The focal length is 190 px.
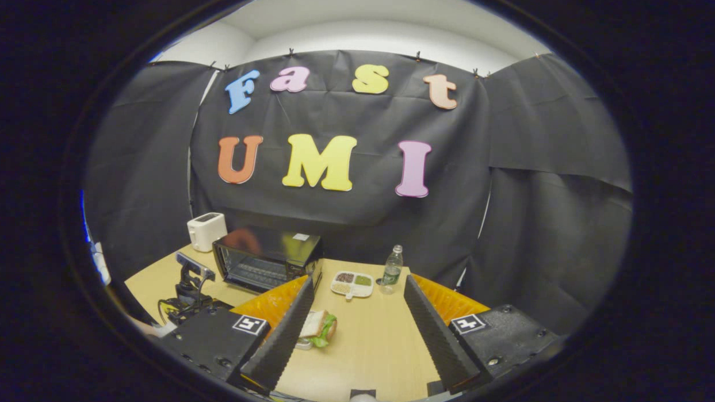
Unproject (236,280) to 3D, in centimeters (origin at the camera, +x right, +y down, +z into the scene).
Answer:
(-43.0, 31.5, 49.1)

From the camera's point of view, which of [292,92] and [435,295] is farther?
[292,92]

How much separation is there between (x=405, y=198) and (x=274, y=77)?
1.10 metres

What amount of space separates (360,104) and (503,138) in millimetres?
760

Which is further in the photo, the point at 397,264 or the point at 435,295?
the point at 397,264

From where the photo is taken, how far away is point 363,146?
0.84m

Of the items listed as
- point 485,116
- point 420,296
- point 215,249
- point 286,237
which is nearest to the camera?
point 420,296

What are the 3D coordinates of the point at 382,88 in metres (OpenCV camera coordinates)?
(0.128, -0.664, 0.780)

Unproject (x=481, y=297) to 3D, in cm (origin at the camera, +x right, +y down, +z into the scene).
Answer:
(65.3, 56.2, 67.3)

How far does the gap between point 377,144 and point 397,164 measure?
14.3 cm

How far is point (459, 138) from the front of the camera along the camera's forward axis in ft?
2.60

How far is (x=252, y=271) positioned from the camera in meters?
0.56

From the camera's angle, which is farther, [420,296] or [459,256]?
[459,256]

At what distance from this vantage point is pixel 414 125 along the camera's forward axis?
804mm

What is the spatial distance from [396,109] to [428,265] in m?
0.94

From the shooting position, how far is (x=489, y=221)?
2.547 ft

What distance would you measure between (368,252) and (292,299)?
831 mm

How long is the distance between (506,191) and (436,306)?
893 millimetres

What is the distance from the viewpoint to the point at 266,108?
802 millimetres

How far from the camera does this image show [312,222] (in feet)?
2.90

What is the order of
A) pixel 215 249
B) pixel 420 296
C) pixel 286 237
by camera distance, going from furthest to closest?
pixel 286 237
pixel 215 249
pixel 420 296

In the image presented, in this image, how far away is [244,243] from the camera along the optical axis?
523 millimetres

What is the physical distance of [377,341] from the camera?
365 millimetres
